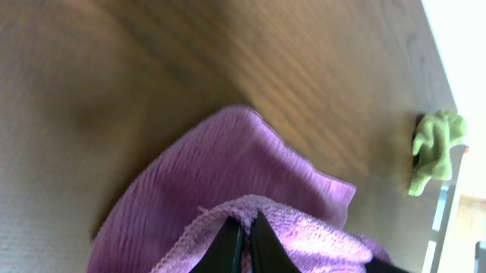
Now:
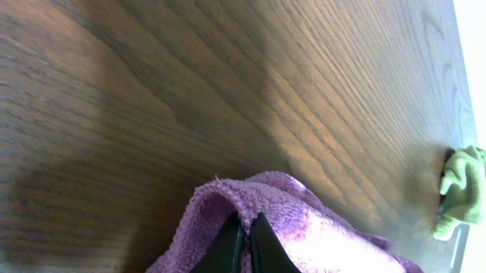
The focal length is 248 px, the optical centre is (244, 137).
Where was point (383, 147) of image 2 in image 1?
[344, 106]
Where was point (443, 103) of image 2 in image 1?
[409, 71]
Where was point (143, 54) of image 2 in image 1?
[138, 25]
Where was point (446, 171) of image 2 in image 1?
[416, 134]
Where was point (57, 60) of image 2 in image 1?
[84, 29]
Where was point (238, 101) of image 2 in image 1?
[208, 60]
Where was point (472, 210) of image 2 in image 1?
[439, 164]
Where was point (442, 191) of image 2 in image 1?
[414, 152]
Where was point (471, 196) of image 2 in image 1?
[438, 153]
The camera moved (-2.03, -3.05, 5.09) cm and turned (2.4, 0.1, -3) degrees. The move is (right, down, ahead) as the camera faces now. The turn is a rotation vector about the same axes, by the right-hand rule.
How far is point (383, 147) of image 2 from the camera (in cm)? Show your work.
Match in image 1: (344, 106)
Lens distortion: small
With the camera's turn undone = (344, 106) rotated by (-2.4, -0.1, 3) degrees = (344, 122)
Disparity in x = 344 - 383 = -39 px
Pixels from centre = 344 - 244 = 100 px
Depth = (focal length * move right - pixels from centre * move ahead) / disparity = (248 * (-2.03) - 100 * 5.09) / (-39) = (-503.44 - 509) / (-39) = -1012.44 / (-39) = 26.0 cm
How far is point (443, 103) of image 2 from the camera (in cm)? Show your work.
Match in image 1: (409, 71)
Lens distortion: small
With the camera's turn undone = (409, 71) rotated by (-2.4, -0.1, 3) degrees = (410, 91)
Disparity in x = 410 - 443 = -33 px
Pixels from centre = 410 - 244 = 166 px
Depth = (focal length * move right - pixels from centre * move ahead) / disparity = (248 * (-2.03) - 166 * 5.09) / (-33) = (-503.44 - 844.94) / (-33) = -1348.38 / (-33) = 40.9 cm
